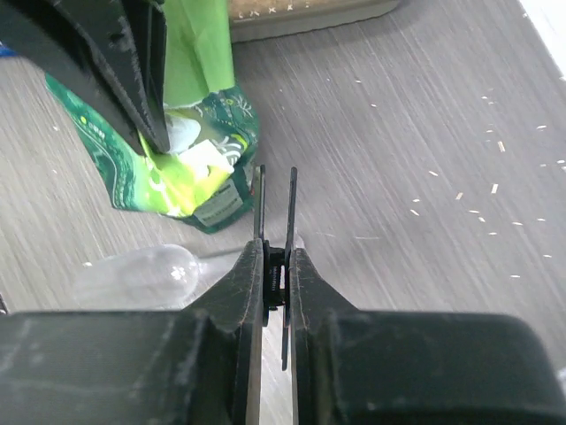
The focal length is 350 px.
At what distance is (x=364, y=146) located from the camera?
0.41 m

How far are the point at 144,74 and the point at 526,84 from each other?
449mm

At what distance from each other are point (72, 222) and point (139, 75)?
28.2 cm

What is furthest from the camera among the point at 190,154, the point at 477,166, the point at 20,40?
the point at 477,166

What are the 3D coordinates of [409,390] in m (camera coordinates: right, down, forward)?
(0.011, 0.016, 0.030)

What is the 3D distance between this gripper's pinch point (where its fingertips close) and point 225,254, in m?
0.25

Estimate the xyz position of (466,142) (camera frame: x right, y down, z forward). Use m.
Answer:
(0.218, -0.084, 0.411)

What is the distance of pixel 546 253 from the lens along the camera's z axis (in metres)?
0.40

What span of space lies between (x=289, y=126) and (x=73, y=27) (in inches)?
10.87

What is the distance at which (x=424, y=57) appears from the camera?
419mm

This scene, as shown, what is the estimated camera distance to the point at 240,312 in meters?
0.08

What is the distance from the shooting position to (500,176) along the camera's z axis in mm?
409

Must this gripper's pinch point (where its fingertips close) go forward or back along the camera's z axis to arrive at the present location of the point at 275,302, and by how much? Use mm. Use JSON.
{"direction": "back", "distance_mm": 20}

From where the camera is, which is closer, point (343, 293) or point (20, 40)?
point (20, 40)

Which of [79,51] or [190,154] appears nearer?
[79,51]

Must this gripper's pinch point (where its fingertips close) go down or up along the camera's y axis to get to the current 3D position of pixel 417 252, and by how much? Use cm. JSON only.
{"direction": "down", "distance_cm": 2.9}

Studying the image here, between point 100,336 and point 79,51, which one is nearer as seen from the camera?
point 100,336

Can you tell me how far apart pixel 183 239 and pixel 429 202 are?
0.28 meters

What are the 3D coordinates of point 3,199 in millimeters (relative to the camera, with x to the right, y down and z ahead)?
(-313, -14, 382)

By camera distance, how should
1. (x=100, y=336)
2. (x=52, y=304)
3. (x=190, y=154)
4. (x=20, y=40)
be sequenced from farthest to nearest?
(x=52, y=304), (x=190, y=154), (x=20, y=40), (x=100, y=336)

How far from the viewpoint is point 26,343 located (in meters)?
0.03

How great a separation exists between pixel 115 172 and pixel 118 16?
0.17 meters

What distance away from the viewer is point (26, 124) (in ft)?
1.28

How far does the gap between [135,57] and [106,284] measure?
29.5 centimetres

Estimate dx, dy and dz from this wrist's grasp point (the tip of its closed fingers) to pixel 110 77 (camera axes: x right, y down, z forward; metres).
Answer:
(-0.079, -0.082, 0.013)

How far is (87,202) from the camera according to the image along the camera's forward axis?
0.39 m

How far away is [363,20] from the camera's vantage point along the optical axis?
0.42 m
